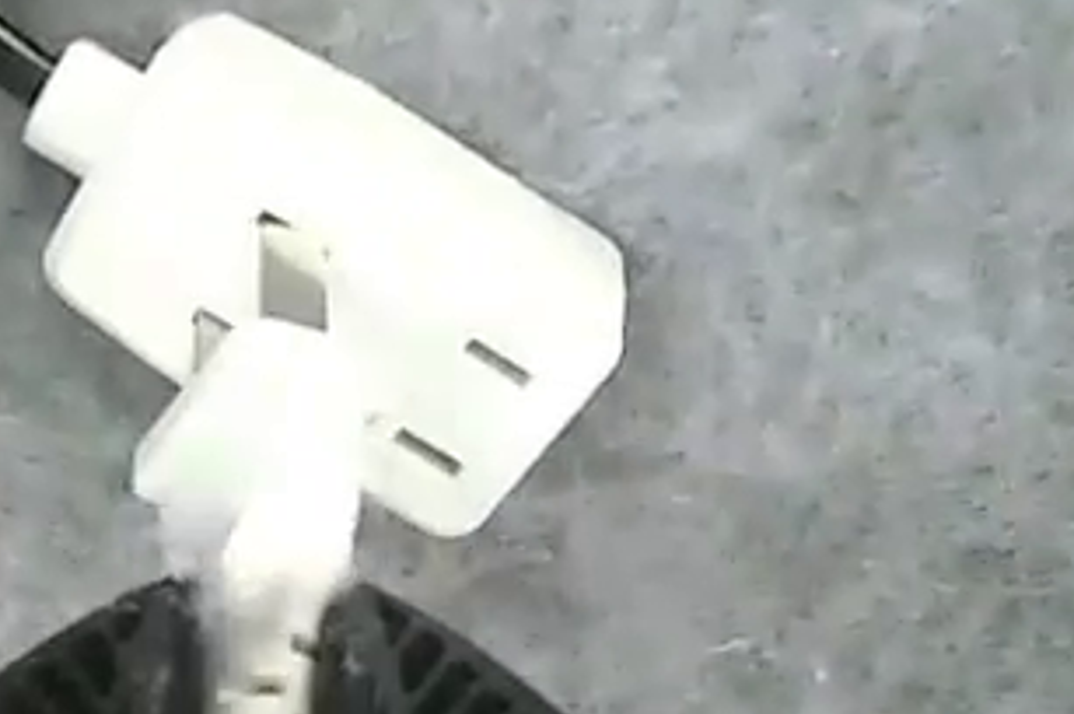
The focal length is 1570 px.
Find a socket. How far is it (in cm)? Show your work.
Position in the image: (379, 243)
Edges: (41, 96), (576, 415)
Span in the image = sqrt((576 - 41)**2 + (415 - 96)**2) = 623 px
Actual span ~ 5.8 cm
Depth = focal length * actual span / span in the image = 1570 * 5.8 / 623 = 14.6 cm
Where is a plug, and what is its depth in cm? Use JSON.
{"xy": [264, 435], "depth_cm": 13.2}
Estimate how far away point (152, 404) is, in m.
0.171
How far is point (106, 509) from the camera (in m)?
0.177
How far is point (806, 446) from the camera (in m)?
0.169
